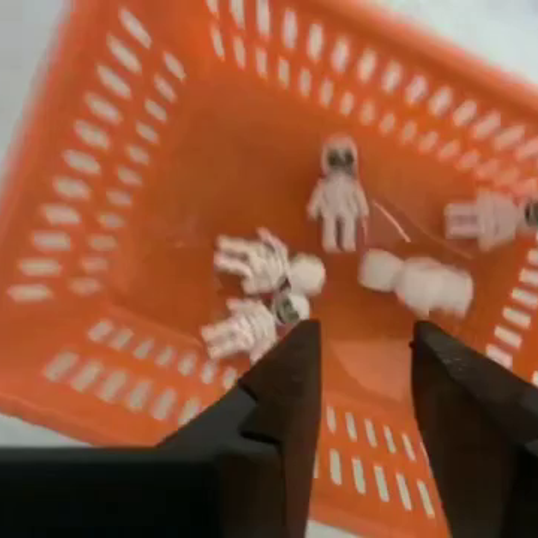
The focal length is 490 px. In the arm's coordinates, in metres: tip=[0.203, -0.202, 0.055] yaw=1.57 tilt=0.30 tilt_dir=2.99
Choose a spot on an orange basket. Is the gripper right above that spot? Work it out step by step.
Orange basket: pixel (154, 135)
Going straight down, the gripper lands at: (355, 310)
Gap right in the picture ~ -0.063 m
Gap up in the picture ~ 0.055 m
Picture right, in the arm's axes = (cos(yaw), sin(yaw)) = (cos(1.57), sin(1.57)) = (0.001, 1.000)
Picture up, in the arm's axes = (-sin(yaw), cos(yaw)) = (-1.000, 0.001)
Move = gap right * picture right + gap up * picture up = -0.063 * (0.001, 1.000) + 0.055 * (-1.000, 0.001) = (-0.055, -0.063) m
Target = tip + move = (0.203, -0.202) + (-0.055, -0.063) = (0.148, -0.265) m
Length of the move = sqrt((-0.055)**2 + (-0.063)**2) = 0.084 m
Lined up (within 0.02 m)? 0.084 >= 0.02, so no
